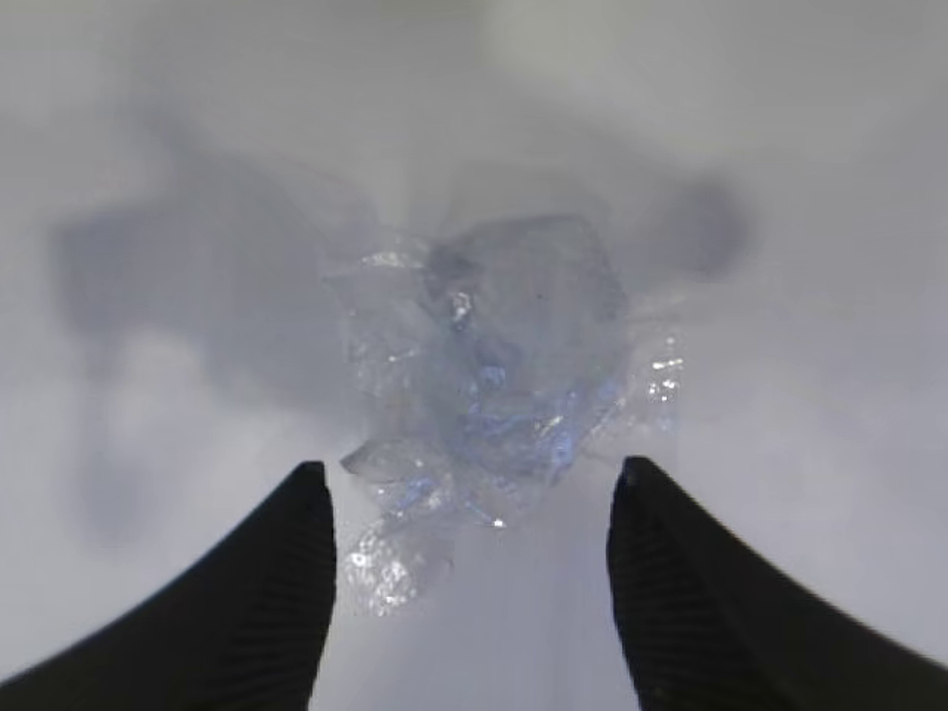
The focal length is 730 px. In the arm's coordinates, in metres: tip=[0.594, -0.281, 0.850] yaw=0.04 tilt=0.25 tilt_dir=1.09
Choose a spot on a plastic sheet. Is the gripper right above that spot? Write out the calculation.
Plastic sheet: pixel (489, 385)
Spot straight below the gripper: (437, 386)
Error right in the picture ≈ 0.013 m
Error up in the picture ≈ -0.001 m
Picture right, in the arm's axes = (cos(yaw), sin(yaw)) = (cos(0.04), sin(0.04)) = (0.999, 0.040)
Picture up, in the arm's axes = (-sin(yaw), cos(yaw)) = (-0.040, 0.999)
Move = error right * picture right + error up * picture up = 0.013 * (0.999, 0.040) + (-0.001) * (-0.040, 0.999) = (0.013, 0.000) m
Target = tip + move = (0.594, -0.281) + (0.013, 0.000) = (0.607, -0.281) m
Length of the move = sqrt(0.013^2 + 0.000^2) = 0.013 m
Lined up (within 0.02 m)? 0.013 < 0.02, so yes
